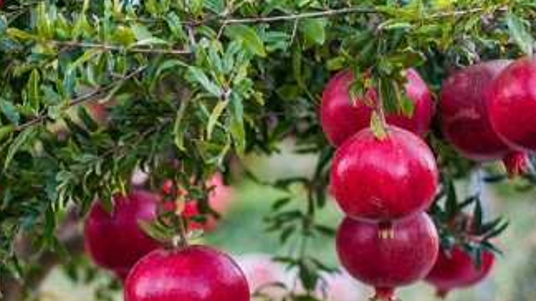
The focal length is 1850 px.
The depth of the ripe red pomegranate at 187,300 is 1.330 m.
